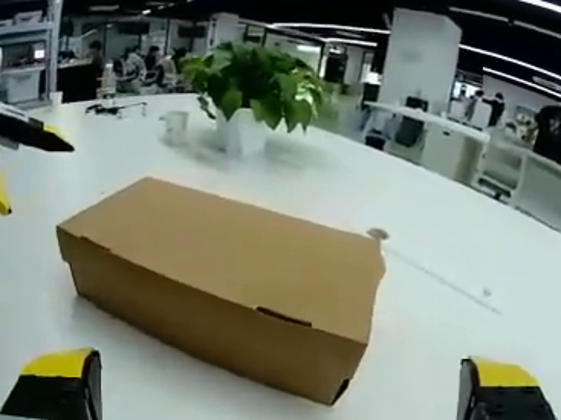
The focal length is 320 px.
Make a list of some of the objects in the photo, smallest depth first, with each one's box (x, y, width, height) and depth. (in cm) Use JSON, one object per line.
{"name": "brown cardboard box", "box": [58, 177, 326, 228], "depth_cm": 22.4}
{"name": "green potted plant", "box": [183, 43, 146, 113], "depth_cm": 71.1}
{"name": "white cup", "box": [162, 111, 28, 36], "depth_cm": 84.7}
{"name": "white office chair", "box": [471, 139, 58, 60], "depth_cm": 237.9}
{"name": "white cabinet", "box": [420, 124, 63, 61], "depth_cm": 283.3}

